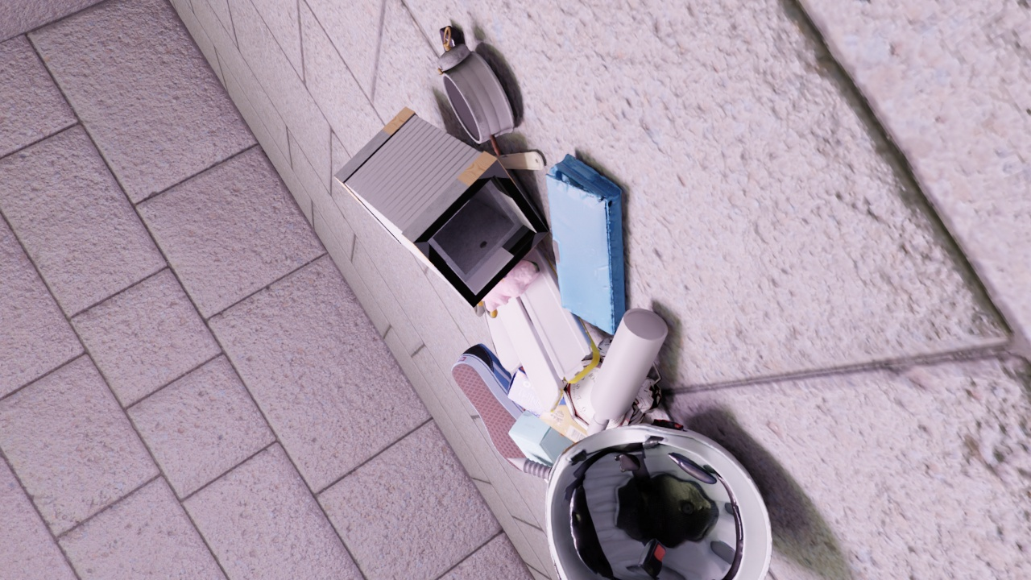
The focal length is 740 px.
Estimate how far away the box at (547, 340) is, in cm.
100.0
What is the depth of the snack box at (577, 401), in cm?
106.1
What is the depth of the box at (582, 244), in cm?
85.1
